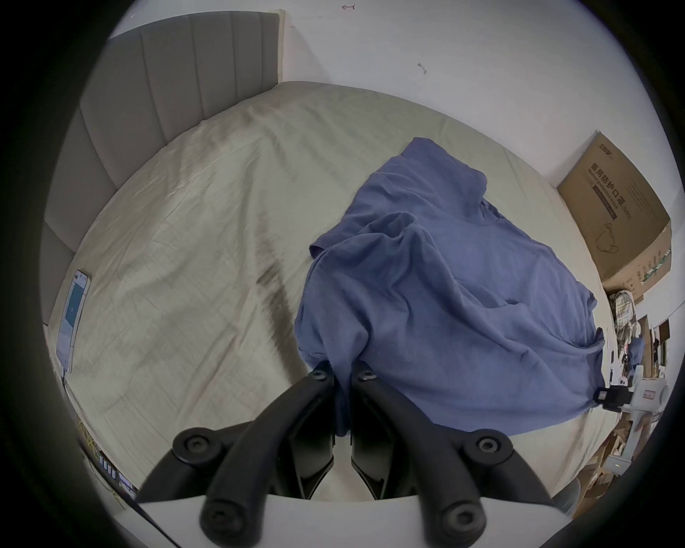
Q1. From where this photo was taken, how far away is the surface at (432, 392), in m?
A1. 0.140 metres

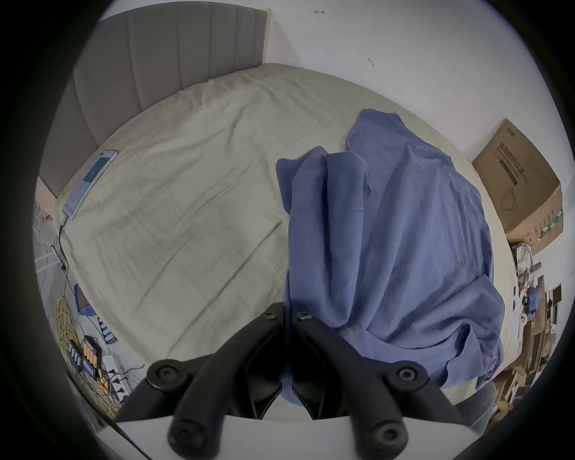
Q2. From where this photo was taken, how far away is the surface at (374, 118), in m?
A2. 0.343 metres

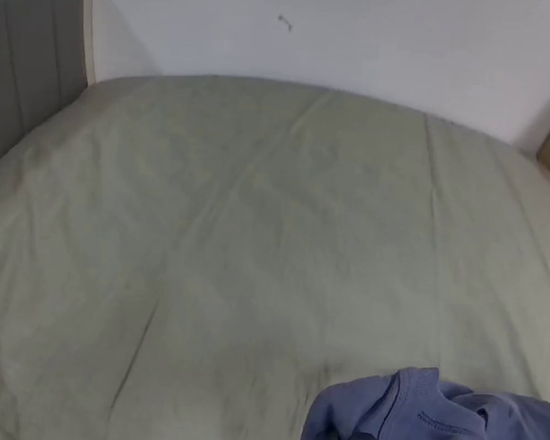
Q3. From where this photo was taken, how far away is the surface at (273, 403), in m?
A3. 0.205 metres

